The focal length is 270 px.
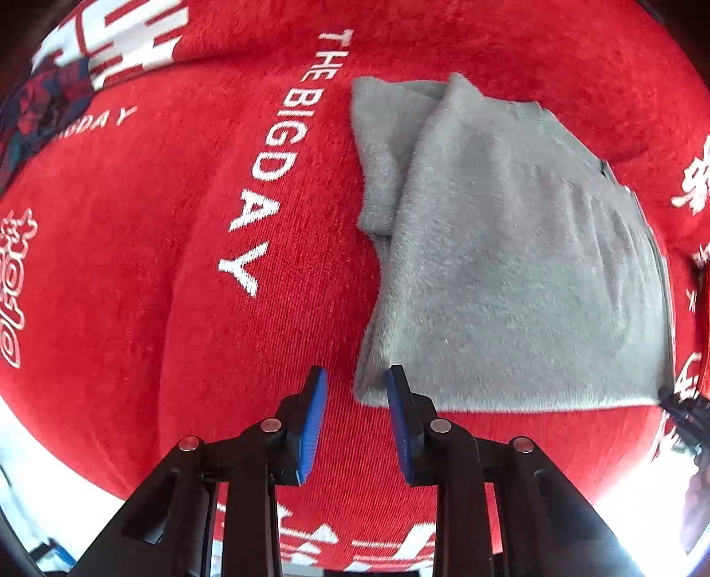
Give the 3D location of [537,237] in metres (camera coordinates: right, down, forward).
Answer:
(0.110, -0.040, 0.139)

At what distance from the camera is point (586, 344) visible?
0.133 m

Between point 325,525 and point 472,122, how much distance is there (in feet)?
0.989

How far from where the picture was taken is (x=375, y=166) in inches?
6.13

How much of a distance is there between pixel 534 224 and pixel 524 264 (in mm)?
33

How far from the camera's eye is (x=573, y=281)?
136 mm

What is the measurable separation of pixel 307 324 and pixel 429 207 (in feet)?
0.308

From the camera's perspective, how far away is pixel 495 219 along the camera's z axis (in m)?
0.141

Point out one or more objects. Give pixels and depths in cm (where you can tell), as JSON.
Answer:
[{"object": "dark patterned cloth", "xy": [40, 107]}, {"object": "red plush cloth", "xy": [155, 266], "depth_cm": 14.3}, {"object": "grey fleece garment", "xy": [510, 249], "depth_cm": 13.5}]

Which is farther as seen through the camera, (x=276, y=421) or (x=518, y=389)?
(x=518, y=389)

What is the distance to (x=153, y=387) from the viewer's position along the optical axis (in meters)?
0.134

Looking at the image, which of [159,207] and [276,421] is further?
[159,207]

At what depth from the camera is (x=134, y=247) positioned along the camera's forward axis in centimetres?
13.2

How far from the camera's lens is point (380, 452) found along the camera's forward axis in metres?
0.139

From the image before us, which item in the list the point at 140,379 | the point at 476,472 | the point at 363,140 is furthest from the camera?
the point at 363,140

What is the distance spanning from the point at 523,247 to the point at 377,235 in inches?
3.39

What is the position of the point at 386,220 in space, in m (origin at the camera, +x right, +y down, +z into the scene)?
(0.016, -0.046, 0.149)

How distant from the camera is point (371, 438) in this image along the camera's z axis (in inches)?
5.50
